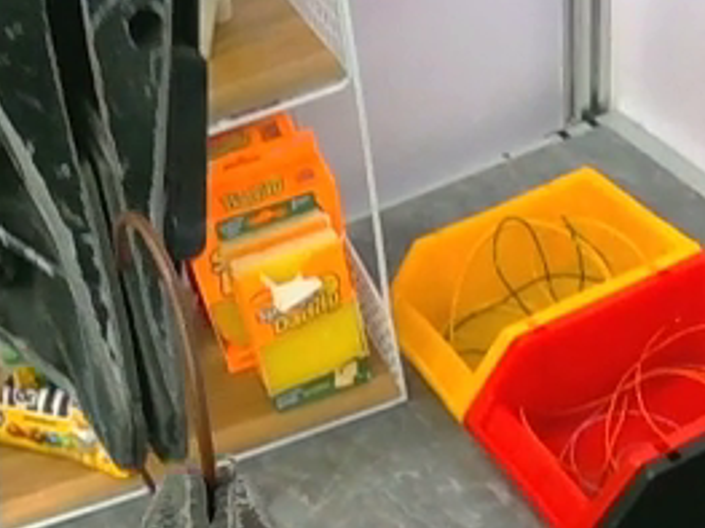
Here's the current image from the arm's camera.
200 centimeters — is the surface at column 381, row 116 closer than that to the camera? yes
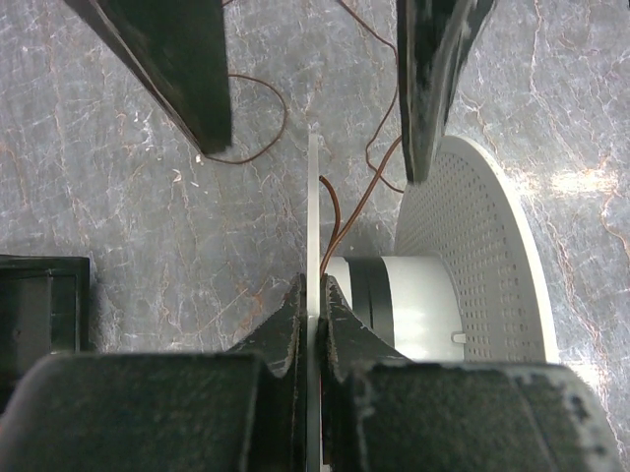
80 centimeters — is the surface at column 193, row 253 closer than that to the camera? yes
